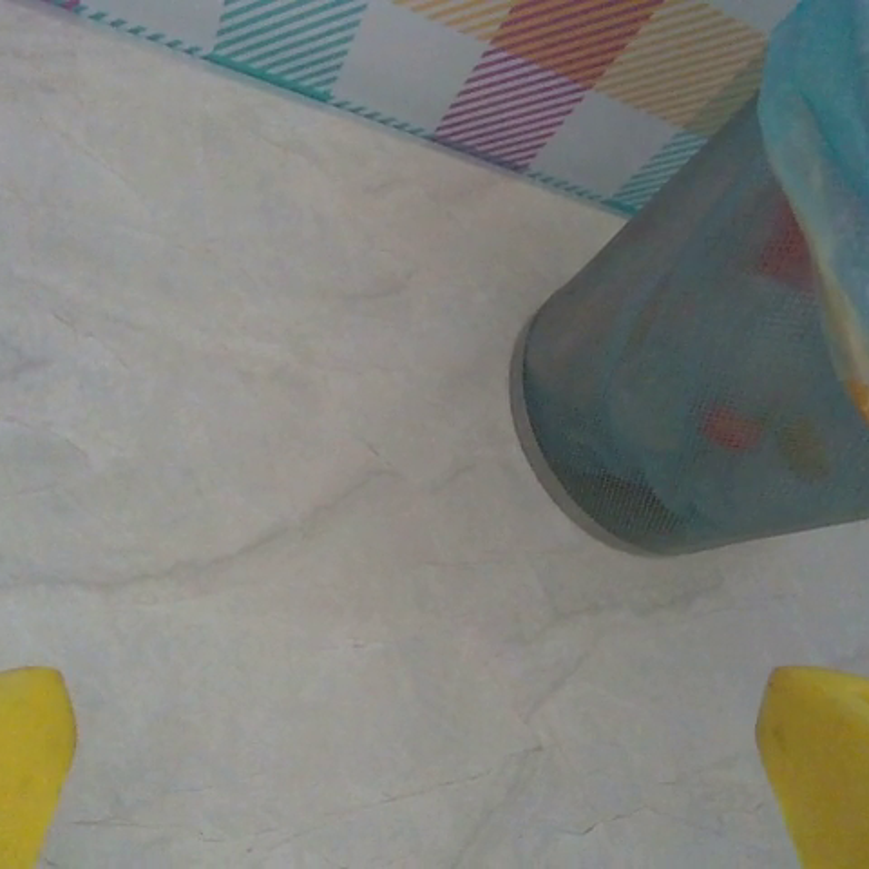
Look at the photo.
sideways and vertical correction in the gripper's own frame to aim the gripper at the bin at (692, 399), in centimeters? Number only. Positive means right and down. [14.3, 6.8]
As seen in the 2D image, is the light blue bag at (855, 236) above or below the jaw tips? above
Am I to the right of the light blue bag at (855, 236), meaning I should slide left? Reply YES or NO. NO
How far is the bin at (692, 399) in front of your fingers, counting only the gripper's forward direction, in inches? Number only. 10.3
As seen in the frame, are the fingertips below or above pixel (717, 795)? above
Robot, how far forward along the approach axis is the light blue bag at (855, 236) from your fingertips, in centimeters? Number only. 19.0
